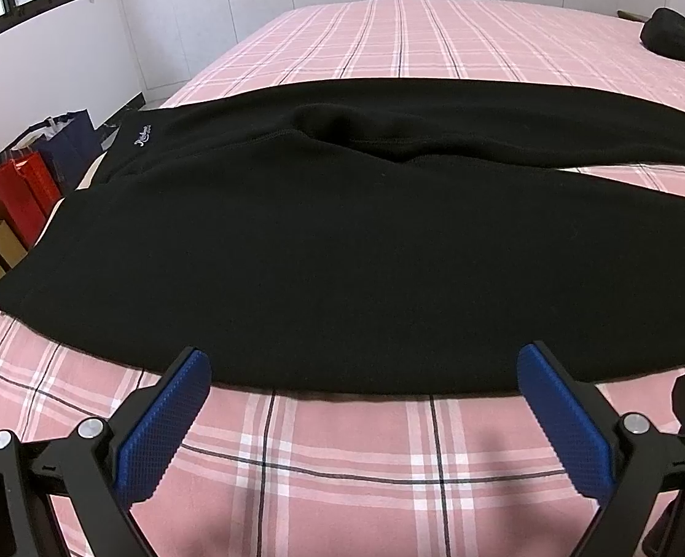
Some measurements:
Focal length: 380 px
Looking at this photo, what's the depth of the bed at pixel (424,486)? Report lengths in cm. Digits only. 15.1
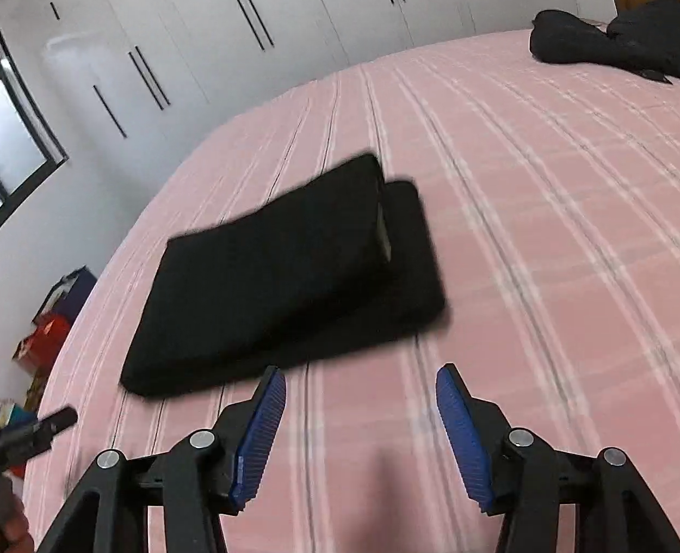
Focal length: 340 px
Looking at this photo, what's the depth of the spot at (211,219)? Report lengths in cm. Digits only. 56.3
